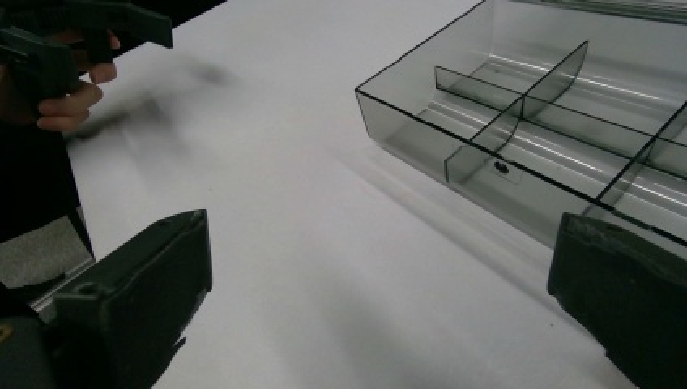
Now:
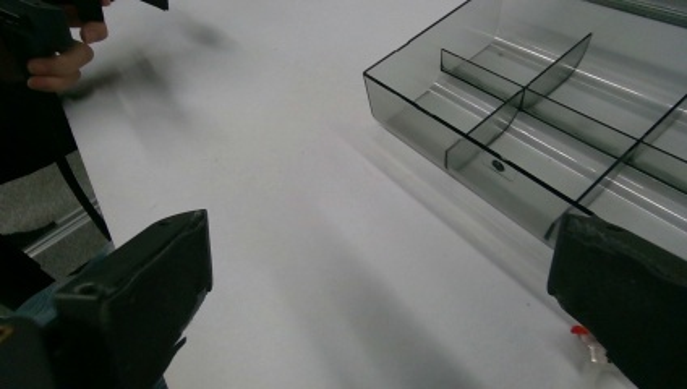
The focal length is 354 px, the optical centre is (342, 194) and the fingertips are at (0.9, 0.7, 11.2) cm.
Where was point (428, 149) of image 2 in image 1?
[428, 165]
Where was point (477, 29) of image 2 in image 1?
[471, 49]
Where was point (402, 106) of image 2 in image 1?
[399, 121]
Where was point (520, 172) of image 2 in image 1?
[527, 171]
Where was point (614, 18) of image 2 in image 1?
[610, 24]
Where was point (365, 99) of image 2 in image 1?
[360, 120]
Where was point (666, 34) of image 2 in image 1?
[667, 33]
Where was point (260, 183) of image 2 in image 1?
[255, 210]
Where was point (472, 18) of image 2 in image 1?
[465, 37]
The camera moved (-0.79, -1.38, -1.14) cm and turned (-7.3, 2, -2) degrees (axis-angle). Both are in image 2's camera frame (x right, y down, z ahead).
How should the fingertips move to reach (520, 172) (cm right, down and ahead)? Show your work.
In image 1: (527, 171)
Lens distortion: small
Corrected for the turn = (527, 171) rotated by (7.3, -2, 2) degrees = (516, 132)
Shift in y = 132 - 172 = -40 px
Pixels from centre = 132 - 194 = -62 px
Depth = (focal length × move down - pixels from centre × move ahead) / shift = (354 × (-1.38) - (-62) × (-1.14)) / (-40) = (-488.52 - 70.68) / (-40) = -559.2 / (-40) = 14.0 cm
Right of the camera = (x - centre x) × depth / focal length = (520 - 342) × 14.0 / 354 = 7.0 cm
Down from the camera = (y - centre y) × depth / focal length = (172 - 194) × 14.0 / 354 = -0.9 cm
Offset = (right, down, depth) - fingertips = (7.0, -0.9, 14.0) - (0.9, 0.7, 11.2) = (6.1, -1.6, 2.8) cm
If I closed now, would that point be between the fingertips? no
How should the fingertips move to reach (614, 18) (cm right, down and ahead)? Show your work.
In image 1: (610, 24)
Lens distortion: small
Corrected for the turn = (610, 24) rotated by (7.3, -2, 2) degrees = (616, -20)
Shift in y = -20 - 18 = -38 px
Pixels from centre = -20 - 194 = -214 px
Depth = (focal length × move down - pixels from centre × move ahead) / shift = (354 × (-1.38) - (-214) × (-1.14)) / (-38) = (-488.52 - 243.96) / (-38) = -732.48 / (-38) = 19.3 cm
Right of the camera ≈ 15.0 cm
Down from the camera ≈ -9.7 cm
Offset = (right, down, depth) - fingertips = (15.0, -9.7, 19.3) - (0.9, 0.7, 11.2) = (14.1, -10.4, 8.1) cm
If I closed now, would that point be between the fingertips? no
